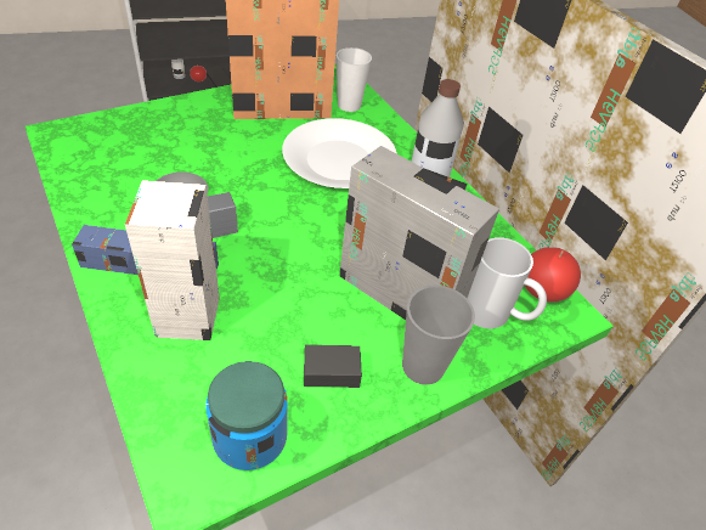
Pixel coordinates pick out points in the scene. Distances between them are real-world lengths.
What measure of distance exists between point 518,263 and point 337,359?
10.85 inches

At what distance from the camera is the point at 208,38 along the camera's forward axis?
2.295 m

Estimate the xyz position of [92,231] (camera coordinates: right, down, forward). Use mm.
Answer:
(-356, -46, 799)

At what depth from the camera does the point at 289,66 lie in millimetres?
1027

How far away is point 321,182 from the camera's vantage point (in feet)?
3.133

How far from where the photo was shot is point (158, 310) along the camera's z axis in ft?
2.318

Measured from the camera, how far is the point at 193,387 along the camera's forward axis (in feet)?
2.313

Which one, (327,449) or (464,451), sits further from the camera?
(464,451)

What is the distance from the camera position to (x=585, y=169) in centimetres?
109.2

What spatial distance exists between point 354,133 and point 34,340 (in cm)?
117.9

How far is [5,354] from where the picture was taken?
1.627 m

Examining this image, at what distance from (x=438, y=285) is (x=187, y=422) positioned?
1.105 ft

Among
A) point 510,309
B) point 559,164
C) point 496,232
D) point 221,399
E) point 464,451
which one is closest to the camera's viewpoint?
point 221,399

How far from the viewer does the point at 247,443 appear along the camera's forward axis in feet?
1.933

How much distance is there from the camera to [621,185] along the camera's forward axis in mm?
1033

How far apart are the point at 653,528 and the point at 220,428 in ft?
4.369

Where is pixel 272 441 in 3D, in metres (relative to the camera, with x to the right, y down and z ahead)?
(-0.084, 0.185, 0.612)

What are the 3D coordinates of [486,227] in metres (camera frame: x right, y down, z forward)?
(0.152, -0.042, 0.669)

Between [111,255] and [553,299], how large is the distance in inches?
23.98

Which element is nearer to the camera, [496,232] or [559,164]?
[496,232]

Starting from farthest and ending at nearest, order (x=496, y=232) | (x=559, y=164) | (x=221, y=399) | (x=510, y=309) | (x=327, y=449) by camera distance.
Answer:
(x=559, y=164) → (x=496, y=232) → (x=510, y=309) → (x=327, y=449) → (x=221, y=399)

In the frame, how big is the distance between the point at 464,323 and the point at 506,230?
30.5 cm
